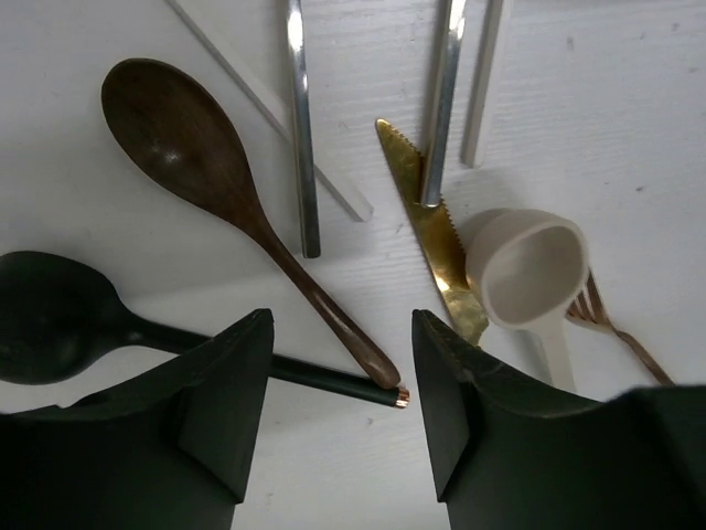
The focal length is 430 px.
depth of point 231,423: 100 mm
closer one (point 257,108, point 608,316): point 257,108
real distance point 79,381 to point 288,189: 118 mm
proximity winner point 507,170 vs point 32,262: point 32,262
